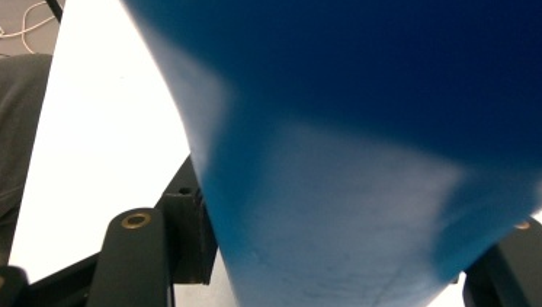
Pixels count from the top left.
[request] How far would I have to move to get from the spot at pixel <148, 72> to the spot at pixel <89, 245> in a straight line?
Options: 136 millimeters | 309 millimeters | 205 millimeters | 90 millimeters
[reply] 136 millimeters
[request] Which one's further back, the spot at pixel <148, 72> or the spot at pixel <77, 19>?
Options: the spot at pixel <77, 19> | the spot at pixel <148, 72>
[reply] the spot at pixel <77, 19>
[request] Range to the spot at pixel <89, 245>?
Options: 94 millimeters | 163 millimeters | 54 millimeters | 31 millimeters
[reply] 163 millimeters
[request] Between the spot at pixel <9, 111> and the spot at pixel <114, 127>, which is at greater depth?
Options: the spot at pixel <114, 127> | the spot at pixel <9, 111>
[reply] the spot at pixel <9, 111>
